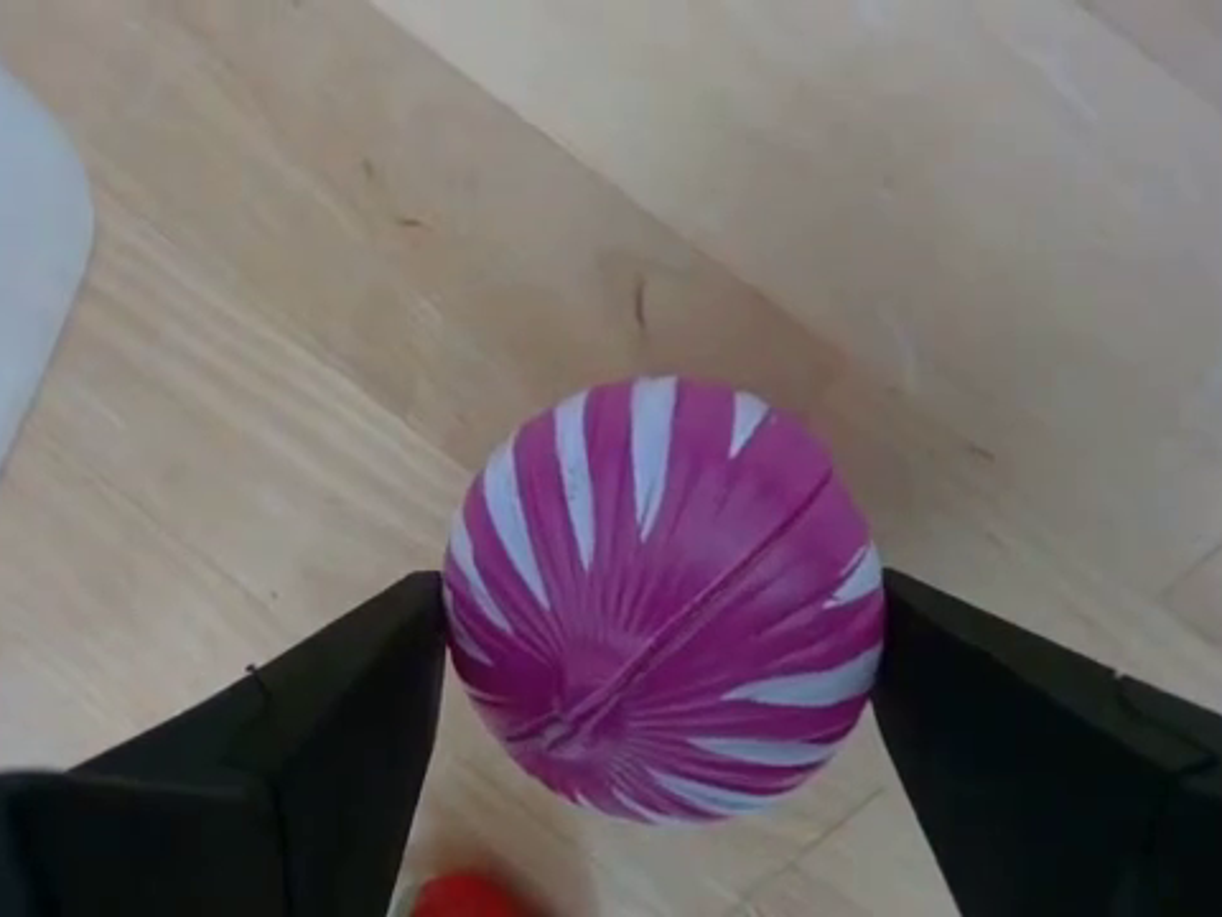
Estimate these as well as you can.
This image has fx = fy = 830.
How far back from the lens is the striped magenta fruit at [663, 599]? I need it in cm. 8.7 centimeters.
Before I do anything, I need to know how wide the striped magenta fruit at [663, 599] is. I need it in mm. 50 millimeters.
